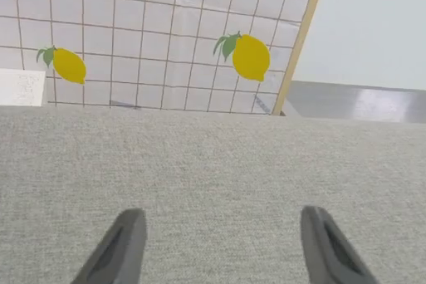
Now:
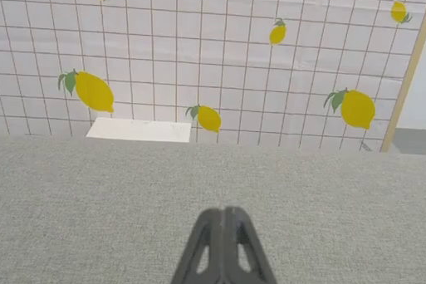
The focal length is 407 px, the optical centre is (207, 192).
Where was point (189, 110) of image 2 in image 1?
[41, 54]
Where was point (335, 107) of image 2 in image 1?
[226, 55]
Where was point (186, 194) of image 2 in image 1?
out of view
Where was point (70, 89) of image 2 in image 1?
out of view
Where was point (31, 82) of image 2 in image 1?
out of view
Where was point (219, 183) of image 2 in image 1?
[61, 192]
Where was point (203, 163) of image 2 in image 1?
[31, 150]
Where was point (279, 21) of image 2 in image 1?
out of view
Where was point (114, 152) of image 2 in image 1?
out of view
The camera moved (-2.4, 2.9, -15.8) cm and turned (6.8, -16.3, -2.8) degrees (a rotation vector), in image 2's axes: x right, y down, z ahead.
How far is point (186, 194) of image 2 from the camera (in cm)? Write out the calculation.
In image 1: out of view, so can't triangulate
Depth by eye ~ 33.4 cm
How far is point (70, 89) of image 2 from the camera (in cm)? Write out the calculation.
In image 1: out of view, so can't triangulate
Depth by eye ~ 89.5 cm
